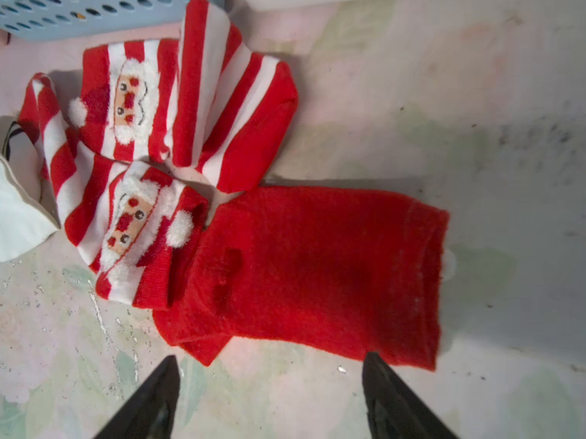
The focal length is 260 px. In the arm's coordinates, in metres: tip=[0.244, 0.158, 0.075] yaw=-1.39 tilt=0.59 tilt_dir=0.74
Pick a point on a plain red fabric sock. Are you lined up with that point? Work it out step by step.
Plain red fabric sock: pixel (316, 266)
Going straight down, the gripper lands at: (294, 320)
Error right in the image ≈ 0.011 m
Error up in the image ≈ 0.026 m
Image right, in the arm's axes = (cos(yaw), sin(yaw)) = (cos(-1.39), sin(-1.39)) = (0.180, -0.984)
Image up, in the arm's axes = (-sin(yaw), cos(yaw)) = (0.984, 0.180)
Move = error right · image right + error up · image up = 0.011 · (0.180, -0.984) + 0.026 · (0.984, 0.180) = (0.028, -0.006) m
Goal = tip + move = (0.244, 0.158) + (0.028, -0.006) = (0.272, 0.152) m
Length of the move = √(0.028² + (-0.006)²) = 0.029 m
Lined up (within 0.02 m)? 0.029 ≥ 0.02, so no
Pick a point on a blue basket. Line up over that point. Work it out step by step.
Blue basket: pixel (81, 5)
Going straight down, the gripper lands at: (294, 320)
Error right in the image ≈ -0.137 m
Error up in the image ≈ 0.179 m
Image right, in the arm's axes = (cos(yaw), sin(yaw)) = (cos(-1.39), sin(-1.39)) = (0.180, -0.984)
Image up, in the arm's axes = (-sin(yaw), cos(yaw)) = (0.984, 0.180)
Move = error right · image right + error up · image up = -0.137 · (0.180, -0.984) + 0.179 · (0.984, 0.180) = (0.151, 0.167) m
Goal = tip + move = (0.244, 0.158) + (0.151, 0.167) = (0.395, 0.325) m
Length of the move = √(0.151² + 0.167²) = 0.225 m
Already lined up (within 0.02 m)? 0.225 ≥ 0.02, so no
